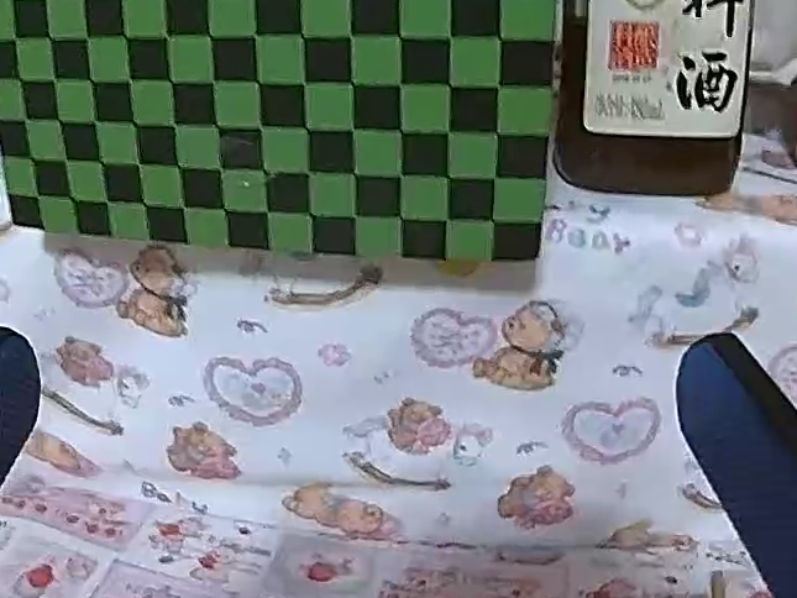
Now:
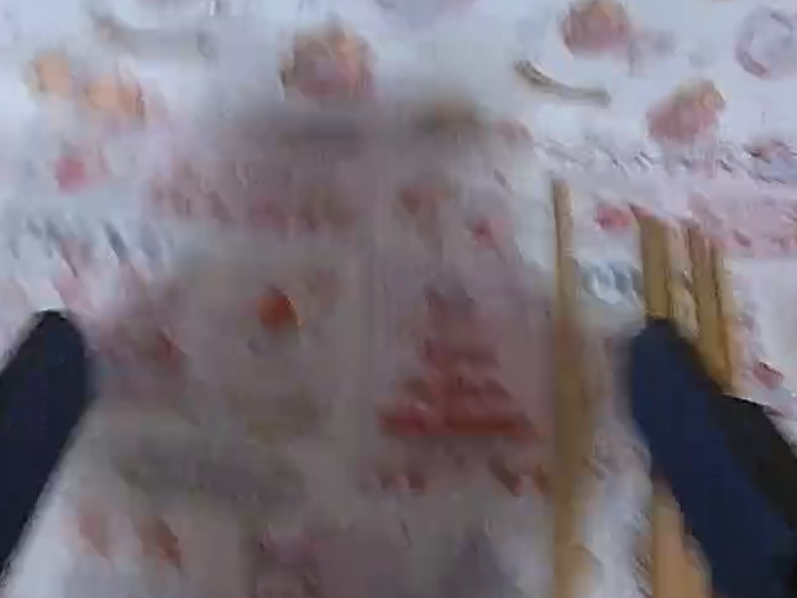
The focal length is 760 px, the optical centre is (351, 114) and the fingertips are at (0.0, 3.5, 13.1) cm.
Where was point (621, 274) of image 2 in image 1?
out of view
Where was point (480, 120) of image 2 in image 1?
[656, 537]
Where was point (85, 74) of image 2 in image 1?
[339, 503]
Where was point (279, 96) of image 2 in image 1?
[497, 524]
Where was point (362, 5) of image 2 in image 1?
[567, 457]
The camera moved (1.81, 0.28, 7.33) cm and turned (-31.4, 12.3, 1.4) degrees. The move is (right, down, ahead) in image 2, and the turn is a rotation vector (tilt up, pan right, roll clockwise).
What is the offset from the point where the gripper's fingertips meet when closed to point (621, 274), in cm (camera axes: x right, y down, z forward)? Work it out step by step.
Same point in image 1: out of view, so can't triangulate
Depth by eye ≈ 22.2 cm
Right of the camera ≈ 8.4 cm
Down from the camera ≈ 5.0 cm
From the fingertips = (right, down, depth) − fingertips = (8.4, 5.0, 22.2) − (0.0, 3.5, 13.1) = (8.4, 1.5, 9.1) cm
Between the fingers? no
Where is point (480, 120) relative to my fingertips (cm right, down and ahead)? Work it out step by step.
Same point in image 1: (656, 537)
Lens distortion: too large to triangulate
Depth by eye ≈ 25.7 cm
Right of the camera = (x − centre x) × depth / focal length = (480 − 351) × 25.7 / 760 = 4.4 cm
Down from the camera = (y − centre y) × depth / focal length = (120 − 114) × 25.7 / 760 = 0.2 cm
From the fingertips = (right, down, depth) − fingertips = (4.4, 0.2, 25.7) − (0.0, 3.5, 13.1) = (4.4, -3.3, 12.6) cm
Between the fingers? no
